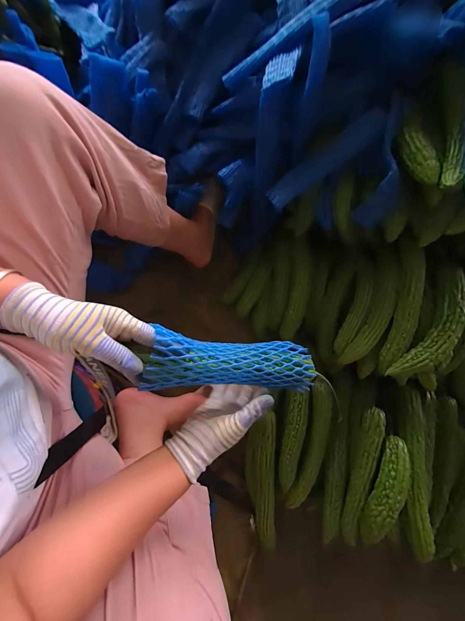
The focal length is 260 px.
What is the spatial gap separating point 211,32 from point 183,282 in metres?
0.507

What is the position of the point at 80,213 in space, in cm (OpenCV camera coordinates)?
(-20.6, -13.1, 35.3)

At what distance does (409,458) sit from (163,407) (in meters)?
0.473

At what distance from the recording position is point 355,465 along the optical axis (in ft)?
1.688

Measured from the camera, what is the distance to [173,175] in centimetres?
58.1

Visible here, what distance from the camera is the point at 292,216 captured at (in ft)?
1.885

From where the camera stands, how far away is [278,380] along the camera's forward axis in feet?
1.204

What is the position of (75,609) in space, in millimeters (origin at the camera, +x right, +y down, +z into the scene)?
(-138, 264, 230)

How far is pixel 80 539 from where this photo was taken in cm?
25.4

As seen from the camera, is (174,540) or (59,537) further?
(174,540)

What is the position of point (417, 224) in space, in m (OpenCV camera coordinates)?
(0.339, -0.158, 0.477)

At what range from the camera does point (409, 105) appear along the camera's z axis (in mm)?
517

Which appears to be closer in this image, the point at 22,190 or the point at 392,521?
the point at 22,190

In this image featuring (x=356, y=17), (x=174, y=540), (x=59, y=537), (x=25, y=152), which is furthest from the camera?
(x=356, y=17)

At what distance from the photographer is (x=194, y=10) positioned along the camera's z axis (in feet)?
1.695

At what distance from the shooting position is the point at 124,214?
0.406 m

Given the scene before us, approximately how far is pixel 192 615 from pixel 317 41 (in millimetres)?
758

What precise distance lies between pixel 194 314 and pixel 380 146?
1.642 feet

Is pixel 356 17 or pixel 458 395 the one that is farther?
pixel 458 395

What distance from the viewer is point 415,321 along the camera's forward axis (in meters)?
0.479

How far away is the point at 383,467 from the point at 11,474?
0.564 m

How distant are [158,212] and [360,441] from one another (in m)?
0.583

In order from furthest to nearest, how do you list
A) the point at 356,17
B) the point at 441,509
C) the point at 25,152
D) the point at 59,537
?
1. the point at 441,509
2. the point at 356,17
3. the point at 25,152
4. the point at 59,537
